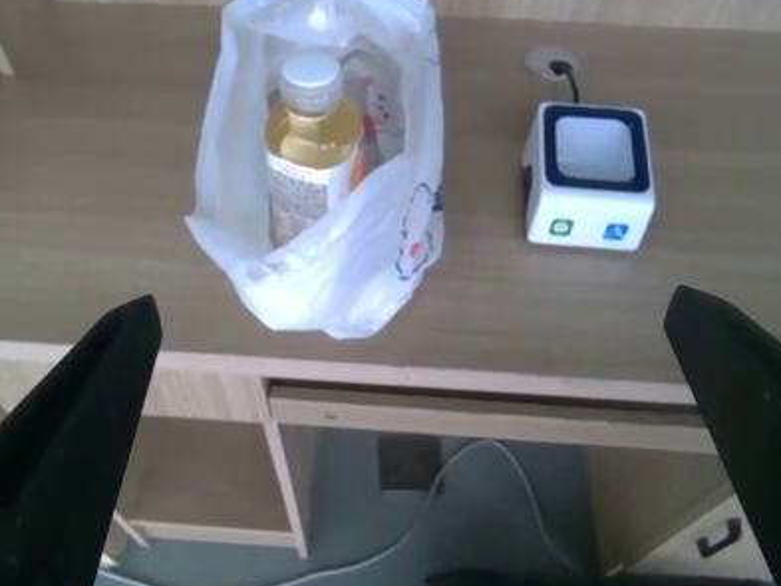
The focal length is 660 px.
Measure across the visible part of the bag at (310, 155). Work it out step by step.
Physical span ~ 17.6 cm
Endpoints: (199, 155), (440, 155)
Apparent span = 440 - 199 = 241 px
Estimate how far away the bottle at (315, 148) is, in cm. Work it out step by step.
Physical span ~ 6.1 cm
Endpoints: (267, 148), (358, 148)
Apparent span = 358 - 267 = 91 px
Depth = focal length * physical span / apparent span = 660 * 6.1 / 91 = 44.2 cm
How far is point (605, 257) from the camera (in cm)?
55.7
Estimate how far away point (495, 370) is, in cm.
49.5
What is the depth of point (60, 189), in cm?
60.2
